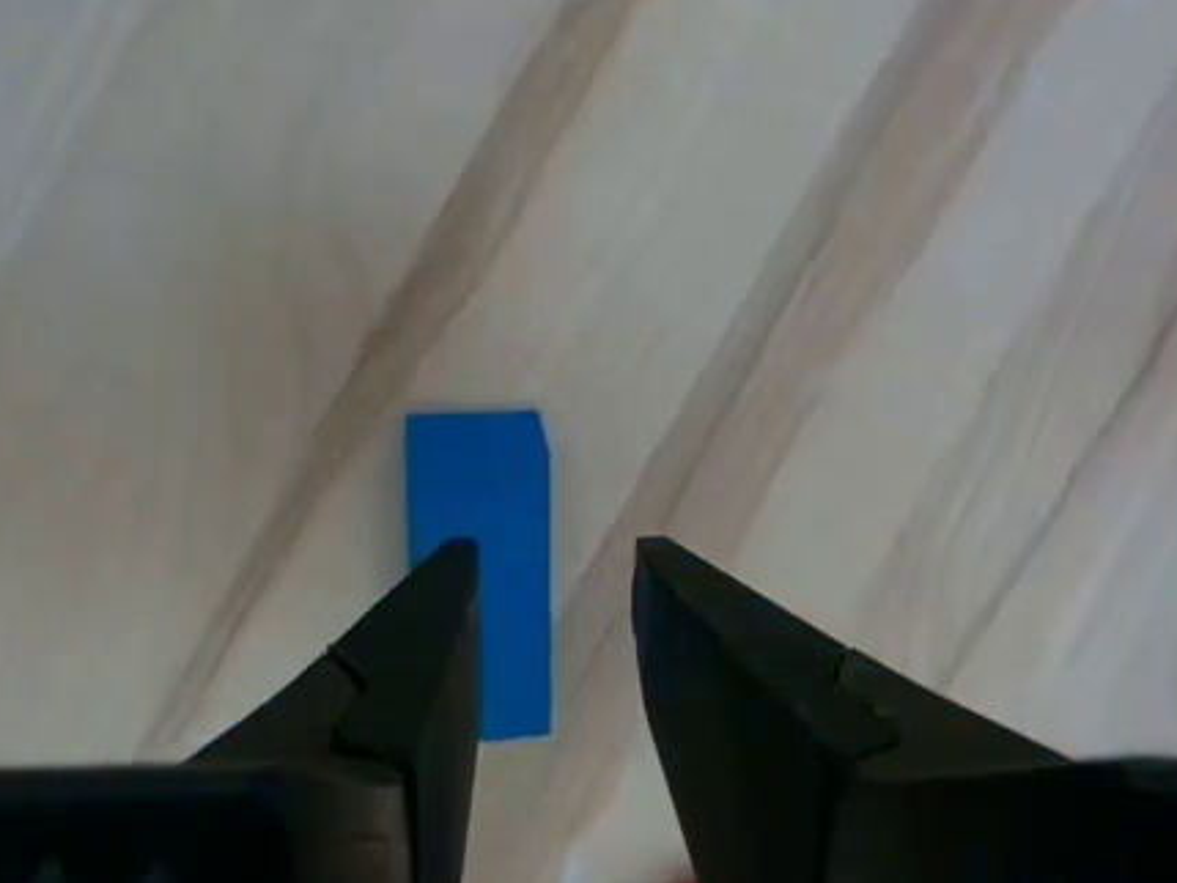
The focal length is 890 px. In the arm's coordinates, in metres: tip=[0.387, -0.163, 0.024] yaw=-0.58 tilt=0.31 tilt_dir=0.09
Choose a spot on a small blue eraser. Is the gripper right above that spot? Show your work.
Small blue eraser: pixel (476, 453)
Going straight down, the gripper lands at: (497, 517)
Error right in the image ~ -0.002 m
Error up in the image ~ 0.009 m
Image right, in the arm's axes = (cos(yaw), sin(yaw)) = (cos(-0.58), sin(-0.58)) = (0.836, -0.548)
Image up, in the arm's axes = (-sin(yaw), cos(yaw)) = (0.548, 0.836)
Move = error right * image right + error up * image up = -0.002 * (0.836, -0.548) + 0.009 * (0.548, 0.836) = (0.003, 0.009) m
New position = tip + move = (0.387, -0.163) + (0.003, 0.009) = (0.390, -0.154) m
Distance to move = sqrt(0.003**2 + 0.009**2) = 0.009 m
Lined up (within 0.02 m)? 0.009 < 0.02, so yes
